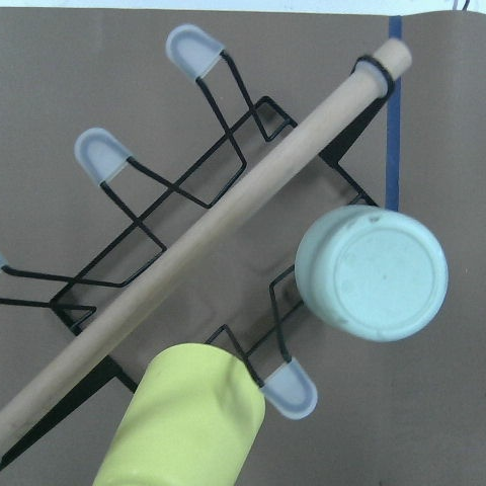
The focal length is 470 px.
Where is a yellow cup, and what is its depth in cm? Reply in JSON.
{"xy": [191, 422], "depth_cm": 22.3}
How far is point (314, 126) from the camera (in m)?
0.184
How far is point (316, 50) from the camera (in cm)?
36.7
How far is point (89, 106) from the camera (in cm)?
36.9
